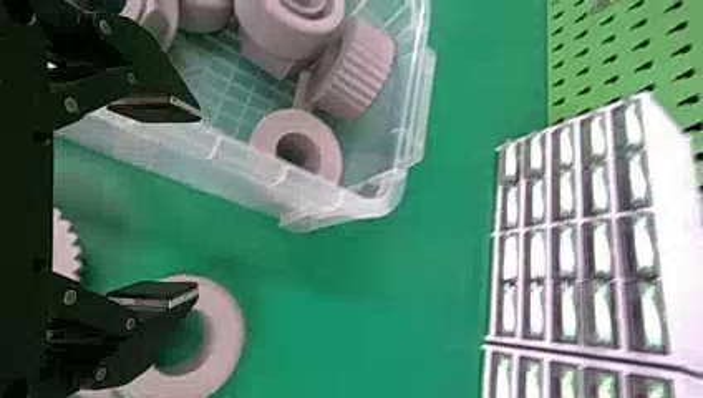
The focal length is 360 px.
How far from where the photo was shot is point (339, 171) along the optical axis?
14.84 inches

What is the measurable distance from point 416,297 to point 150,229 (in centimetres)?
32.4

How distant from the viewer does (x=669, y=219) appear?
1.345 ft

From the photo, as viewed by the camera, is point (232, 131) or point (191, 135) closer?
point (191, 135)

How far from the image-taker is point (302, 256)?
1.301ft

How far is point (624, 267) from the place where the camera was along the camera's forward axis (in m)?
0.405

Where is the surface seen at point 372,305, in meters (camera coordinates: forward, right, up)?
(0.432, 0.023, -0.125)

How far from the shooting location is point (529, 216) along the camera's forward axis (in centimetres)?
53.4

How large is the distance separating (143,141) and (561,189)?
513mm

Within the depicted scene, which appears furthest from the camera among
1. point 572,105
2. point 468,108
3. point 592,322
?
point 572,105

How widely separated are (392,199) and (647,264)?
30.9 cm

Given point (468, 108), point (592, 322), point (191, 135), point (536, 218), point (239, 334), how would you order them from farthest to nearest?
point (468, 108) → point (536, 218) → point (592, 322) → point (239, 334) → point (191, 135)

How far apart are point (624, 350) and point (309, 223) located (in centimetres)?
36.2

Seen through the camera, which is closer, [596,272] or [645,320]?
[645,320]

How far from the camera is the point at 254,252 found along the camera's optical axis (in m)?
0.368

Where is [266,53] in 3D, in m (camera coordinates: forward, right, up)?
(0.373, -0.091, 0.155)

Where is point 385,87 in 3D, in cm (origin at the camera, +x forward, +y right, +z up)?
(37.8, 3.4, 12.2)

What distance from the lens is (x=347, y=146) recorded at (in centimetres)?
40.1

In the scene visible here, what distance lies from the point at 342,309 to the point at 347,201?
185mm

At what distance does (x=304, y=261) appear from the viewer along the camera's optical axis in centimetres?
39.6

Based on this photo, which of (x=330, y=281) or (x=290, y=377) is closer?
(x=290, y=377)

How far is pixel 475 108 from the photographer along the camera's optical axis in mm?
632

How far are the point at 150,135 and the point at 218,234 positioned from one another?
0.157 metres
